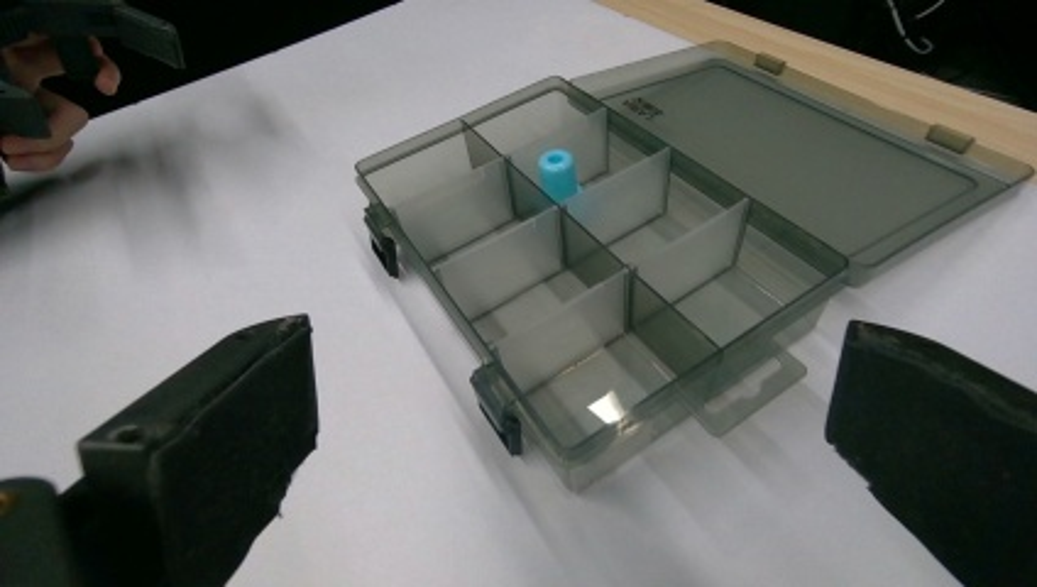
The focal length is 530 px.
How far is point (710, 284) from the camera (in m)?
0.246
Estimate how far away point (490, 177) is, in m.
0.268
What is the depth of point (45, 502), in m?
0.050
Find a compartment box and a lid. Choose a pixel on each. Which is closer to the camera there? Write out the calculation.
Compartment box: pixel (632, 292), depth ≈ 21.3 cm
Lid: pixel (869, 177), depth ≈ 27.0 cm
Compare the depths: 21.3 < 27.0
Answer: compartment box
